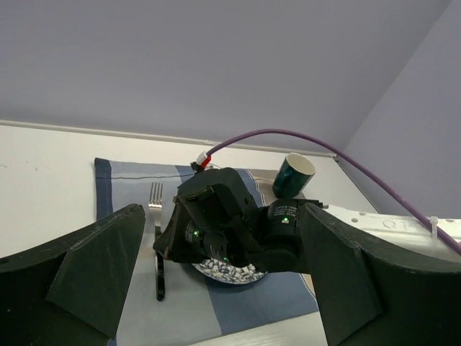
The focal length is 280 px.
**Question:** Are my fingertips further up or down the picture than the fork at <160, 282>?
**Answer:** up

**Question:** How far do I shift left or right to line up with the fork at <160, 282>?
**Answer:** left: 11.2 cm

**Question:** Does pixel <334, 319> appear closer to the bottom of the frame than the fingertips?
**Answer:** yes

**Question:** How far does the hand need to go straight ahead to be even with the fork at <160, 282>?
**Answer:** 7.4 cm

